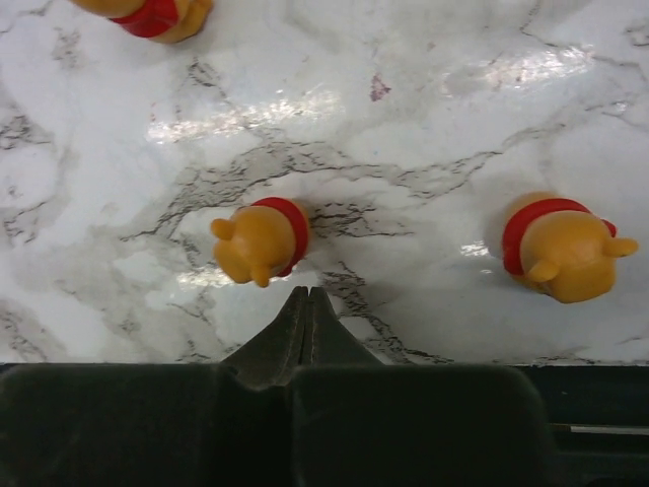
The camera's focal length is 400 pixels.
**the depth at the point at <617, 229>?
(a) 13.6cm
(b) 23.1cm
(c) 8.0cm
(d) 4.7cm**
a

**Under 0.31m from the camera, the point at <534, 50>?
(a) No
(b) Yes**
b

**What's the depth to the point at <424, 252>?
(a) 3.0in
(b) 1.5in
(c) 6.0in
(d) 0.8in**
c

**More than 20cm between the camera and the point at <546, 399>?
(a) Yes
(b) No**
b

